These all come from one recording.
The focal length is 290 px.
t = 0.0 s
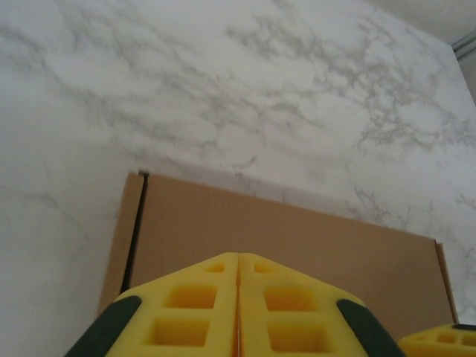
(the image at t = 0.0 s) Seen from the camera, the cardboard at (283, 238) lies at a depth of 0.198 m.
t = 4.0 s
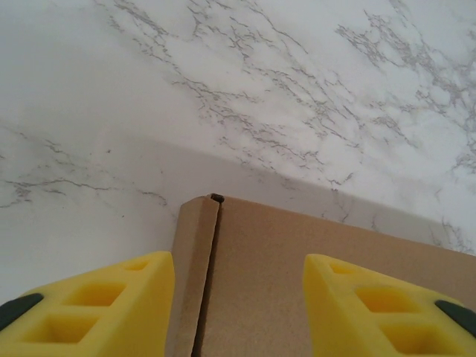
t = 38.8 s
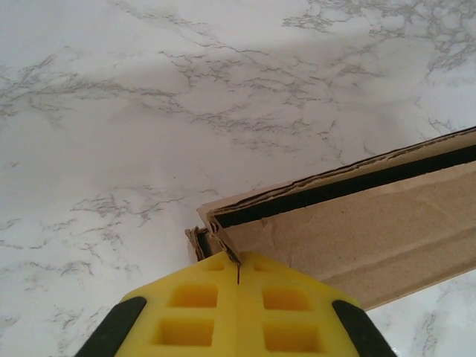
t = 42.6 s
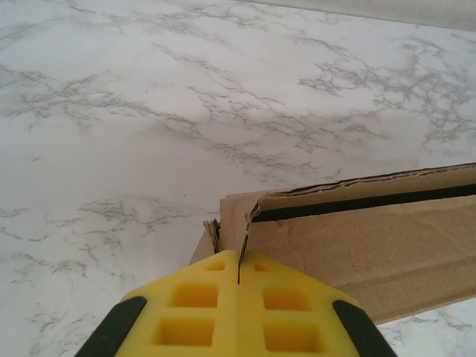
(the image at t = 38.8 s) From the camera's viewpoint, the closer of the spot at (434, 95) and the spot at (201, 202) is the spot at (201, 202).
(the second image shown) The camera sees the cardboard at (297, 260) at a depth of 0.155 m.
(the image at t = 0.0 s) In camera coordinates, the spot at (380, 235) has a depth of 0.238 m.
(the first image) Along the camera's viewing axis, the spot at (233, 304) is 0.062 m out.
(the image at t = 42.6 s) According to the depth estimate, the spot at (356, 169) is 0.358 m from the camera.
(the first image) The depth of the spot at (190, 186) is 0.181 m.
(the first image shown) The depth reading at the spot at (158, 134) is 0.226 m.
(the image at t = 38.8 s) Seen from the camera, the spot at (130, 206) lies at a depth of 0.269 m.
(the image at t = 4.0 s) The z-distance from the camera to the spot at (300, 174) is 0.222 m.
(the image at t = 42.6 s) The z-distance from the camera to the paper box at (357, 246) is 0.133 m.
